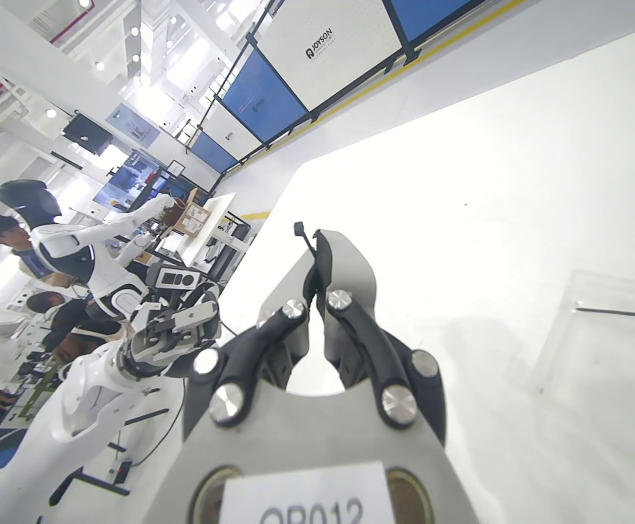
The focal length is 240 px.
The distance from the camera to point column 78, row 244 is 117.1 centimetres.
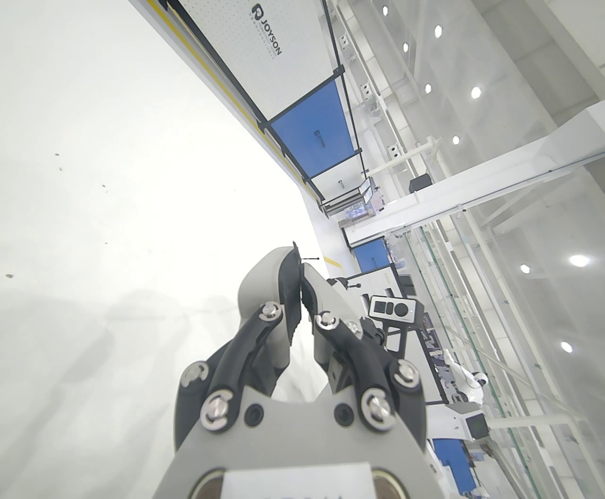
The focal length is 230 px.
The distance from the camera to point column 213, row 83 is 152.0 centimetres.
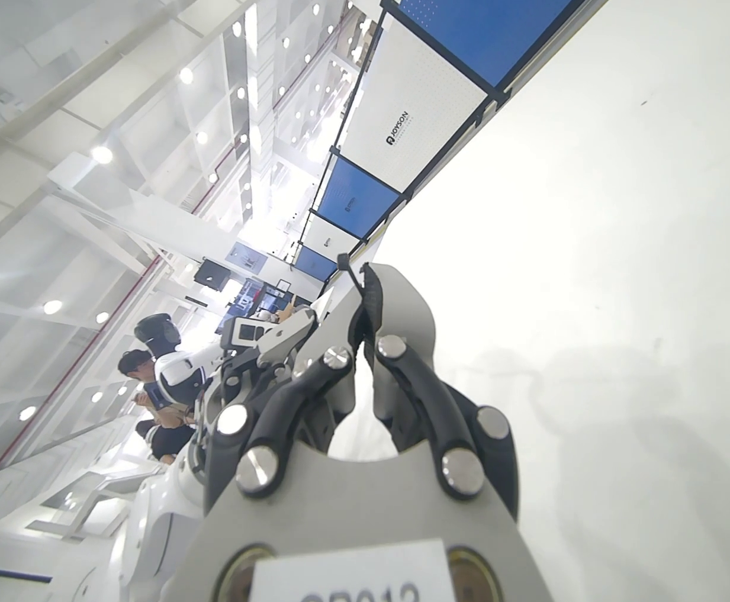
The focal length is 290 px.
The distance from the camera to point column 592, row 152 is 19.6 centimetres.
